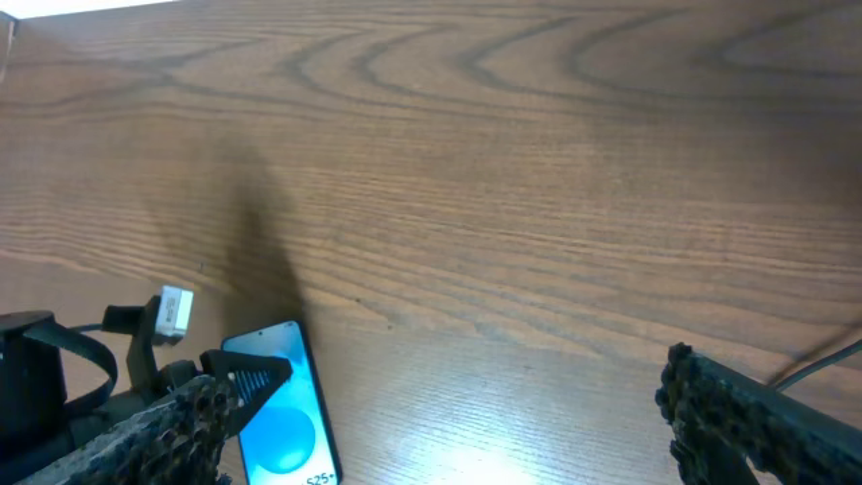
- How deep is the phone relative to the fingertips, in the gripper's pointing direction?
A) 4 inches
B) 8 inches
C) 17 inches
- B
- camera view, up or down, to get the fingers pointed at the phone
A) up
B) down
- B
- Could you work out how far sideways the hand must move to line up with the phone?
A) right 5 inches
B) left 5 inches
- B
